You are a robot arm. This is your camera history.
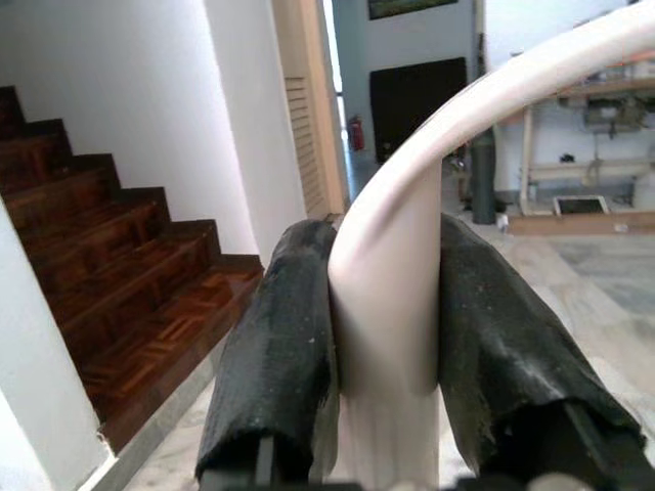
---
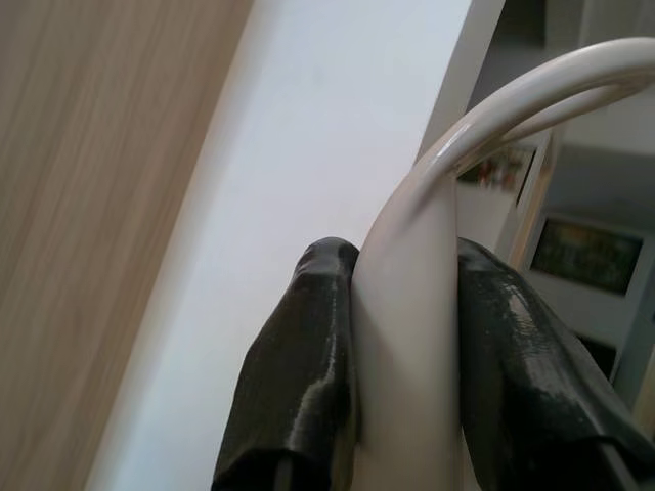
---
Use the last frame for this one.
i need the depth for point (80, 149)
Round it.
Depth: 64 centimeters.
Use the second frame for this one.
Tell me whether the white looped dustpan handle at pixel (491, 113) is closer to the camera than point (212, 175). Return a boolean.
true
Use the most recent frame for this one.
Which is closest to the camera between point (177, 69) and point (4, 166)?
Point (4, 166).
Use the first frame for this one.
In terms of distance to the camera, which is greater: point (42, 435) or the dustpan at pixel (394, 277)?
Point (42, 435), it's more distant.
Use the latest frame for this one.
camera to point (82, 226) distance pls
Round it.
68 centimeters.
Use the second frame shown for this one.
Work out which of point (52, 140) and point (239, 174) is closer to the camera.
The nearer one is point (52, 140).
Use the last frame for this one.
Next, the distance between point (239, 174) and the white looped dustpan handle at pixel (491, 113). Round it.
71 centimeters
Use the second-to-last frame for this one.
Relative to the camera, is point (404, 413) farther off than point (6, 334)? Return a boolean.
false
